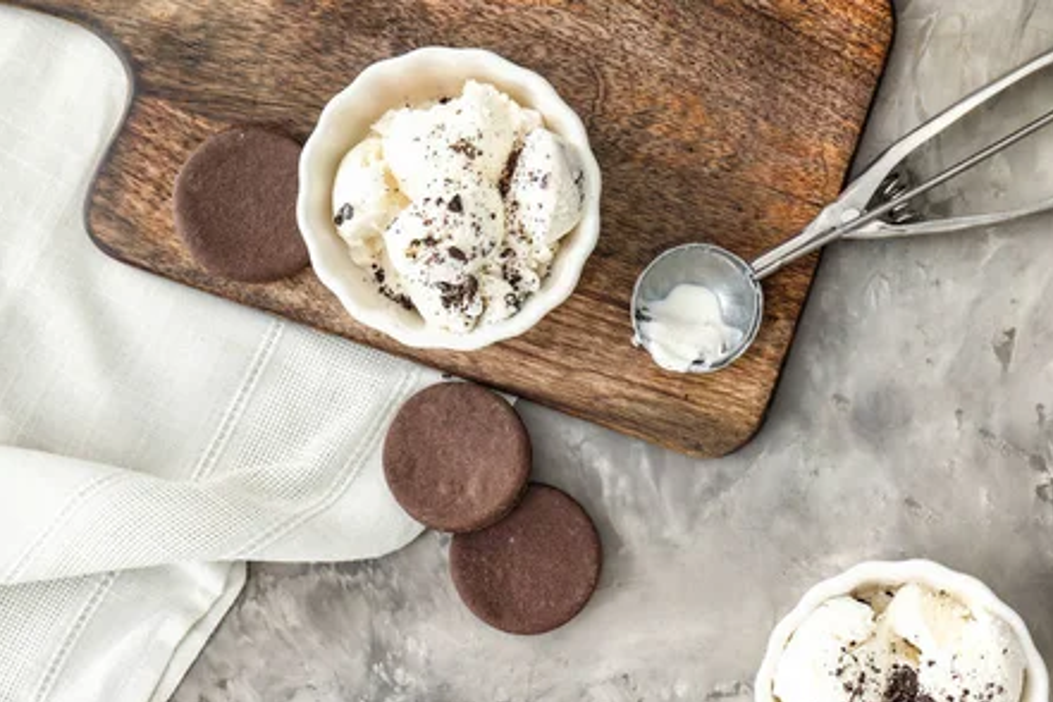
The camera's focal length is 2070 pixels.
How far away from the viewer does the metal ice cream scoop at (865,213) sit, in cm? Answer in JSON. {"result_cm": 78.9}
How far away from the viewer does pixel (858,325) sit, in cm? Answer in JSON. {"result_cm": 82.1}
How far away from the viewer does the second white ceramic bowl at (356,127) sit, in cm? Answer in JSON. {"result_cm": 76.5}
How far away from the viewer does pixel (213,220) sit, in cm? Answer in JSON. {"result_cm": 79.2}
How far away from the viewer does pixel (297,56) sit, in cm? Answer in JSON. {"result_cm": 79.8}
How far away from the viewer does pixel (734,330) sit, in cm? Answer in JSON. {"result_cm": 79.6}
